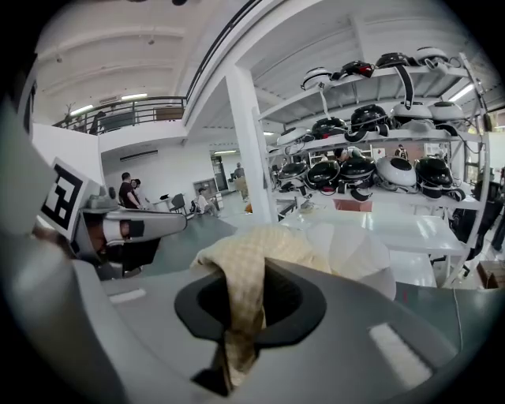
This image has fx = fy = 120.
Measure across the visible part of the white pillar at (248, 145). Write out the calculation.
Physical size ≈ 29.0 cm
Opposite edges: (239, 147), (265, 142)
Size in pixels = √((265 − 239)² + (147 − 142)²) = 26 px
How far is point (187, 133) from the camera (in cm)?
270.2
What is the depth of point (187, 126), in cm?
255.8
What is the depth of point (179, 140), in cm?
337.6
